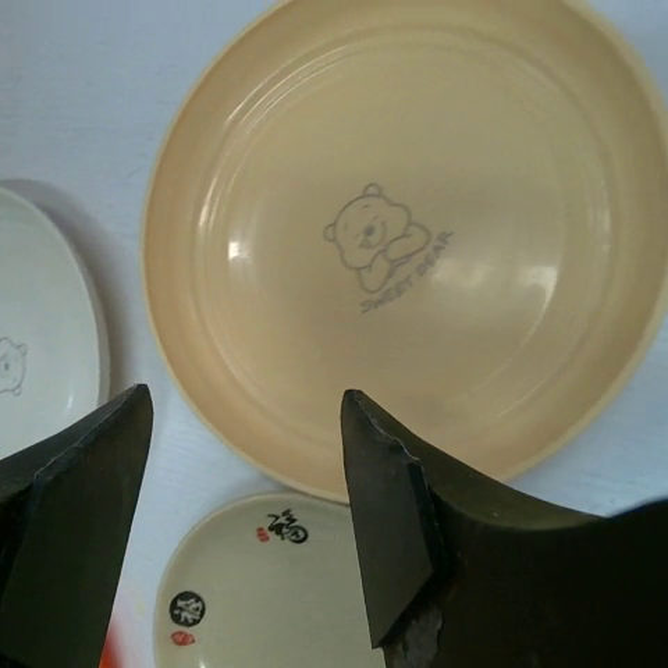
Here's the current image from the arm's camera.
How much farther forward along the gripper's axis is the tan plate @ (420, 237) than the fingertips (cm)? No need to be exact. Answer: 8 cm.
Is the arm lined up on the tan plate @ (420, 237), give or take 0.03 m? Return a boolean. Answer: False
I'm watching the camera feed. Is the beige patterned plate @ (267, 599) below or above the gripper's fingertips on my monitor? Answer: Below.
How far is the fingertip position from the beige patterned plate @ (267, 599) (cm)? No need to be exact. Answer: 13 cm.
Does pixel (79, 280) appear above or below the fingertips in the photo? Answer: Above.
